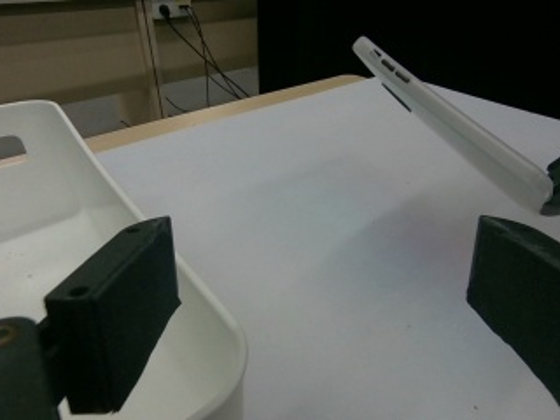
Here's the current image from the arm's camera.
From where this photo was taken, how far away is the bin located at column 30, row 175?

33 centimetres

I'm wondering how far the case located at column 455, row 128 is from the bin located at column 30, row 175.

33 centimetres

What distance is there between the spot at column 251, row 182 and the spot at column 478, row 205?

22 centimetres

between the spot at column 478, row 205 and the case located at column 455, row 128 which is further from camera

the spot at column 478, row 205

Which is nearer to us in this shot, the spot at column 86, row 32 or the spot at column 317, row 210?

the spot at column 317, row 210

Please tell me the depth of the spot at column 391, row 195 as seen from the camera.

33 centimetres

What's the camera depth reading for the spot at column 515, row 359?

19 centimetres

